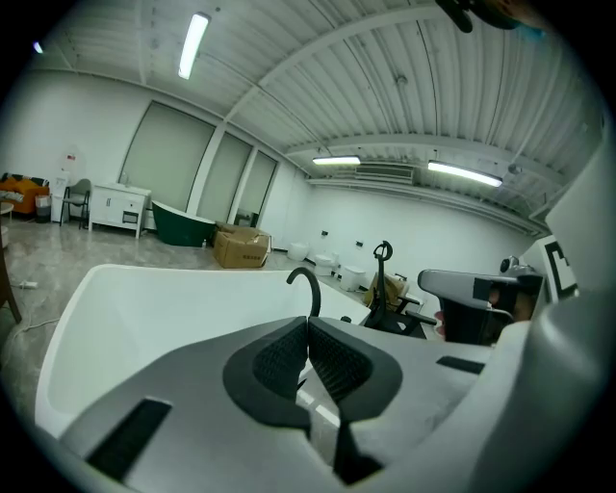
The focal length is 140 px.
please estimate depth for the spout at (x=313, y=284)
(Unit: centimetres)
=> Roughly 39.4 cm from the viewpoint.
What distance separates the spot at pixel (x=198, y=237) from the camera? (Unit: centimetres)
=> Roughly 244.4 cm from the viewpoint.
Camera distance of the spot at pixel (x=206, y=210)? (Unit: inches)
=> That's 115.8 in.
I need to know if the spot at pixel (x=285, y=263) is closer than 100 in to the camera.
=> no
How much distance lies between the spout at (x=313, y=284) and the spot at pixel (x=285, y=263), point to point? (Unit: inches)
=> Around 128.8 in, point to point.
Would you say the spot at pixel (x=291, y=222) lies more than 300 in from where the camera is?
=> no
